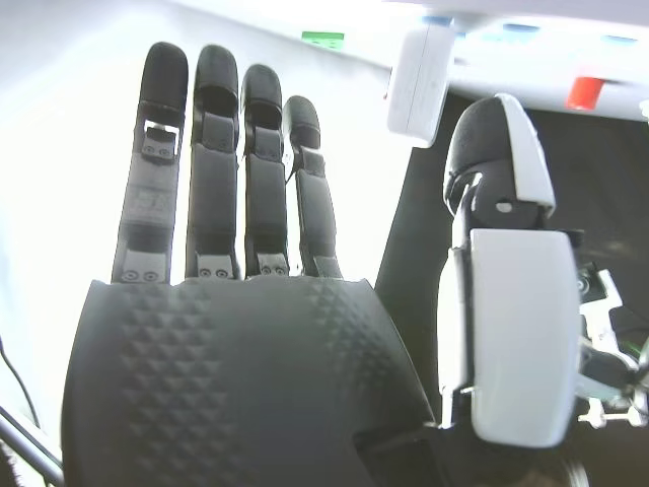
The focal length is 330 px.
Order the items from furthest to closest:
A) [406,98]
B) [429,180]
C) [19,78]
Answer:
[429,180]
[19,78]
[406,98]

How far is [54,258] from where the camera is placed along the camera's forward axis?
0.35 metres

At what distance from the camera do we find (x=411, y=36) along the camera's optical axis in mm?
150

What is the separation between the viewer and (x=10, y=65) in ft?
0.92

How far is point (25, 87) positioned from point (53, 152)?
6.3 cm

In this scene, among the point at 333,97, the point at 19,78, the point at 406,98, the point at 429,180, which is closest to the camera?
the point at 406,98

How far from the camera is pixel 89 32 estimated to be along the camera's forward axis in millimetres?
303

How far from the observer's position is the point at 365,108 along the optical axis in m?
0.51

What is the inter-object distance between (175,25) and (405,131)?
33.4 centimetres

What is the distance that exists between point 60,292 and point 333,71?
456 millimetres

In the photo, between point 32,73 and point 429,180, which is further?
point 429,180

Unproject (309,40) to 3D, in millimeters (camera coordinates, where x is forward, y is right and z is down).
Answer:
(388, -20, -272)

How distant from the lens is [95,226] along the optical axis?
364 millimetres

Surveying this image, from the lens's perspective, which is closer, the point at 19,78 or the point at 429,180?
the point at 19,78

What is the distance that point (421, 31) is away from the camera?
14.9cm

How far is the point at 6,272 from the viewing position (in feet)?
1.09

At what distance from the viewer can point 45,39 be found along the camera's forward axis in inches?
11.30

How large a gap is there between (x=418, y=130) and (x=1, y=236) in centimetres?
42.5

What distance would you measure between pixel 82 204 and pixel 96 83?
130mm

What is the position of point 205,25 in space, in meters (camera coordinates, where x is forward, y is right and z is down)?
(0.355, -0.138, -0.269)

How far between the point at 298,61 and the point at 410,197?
361 mm

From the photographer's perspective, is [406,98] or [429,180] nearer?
[406,98]

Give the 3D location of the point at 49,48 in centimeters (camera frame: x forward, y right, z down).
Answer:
(29.1, -26.9, -20.7)
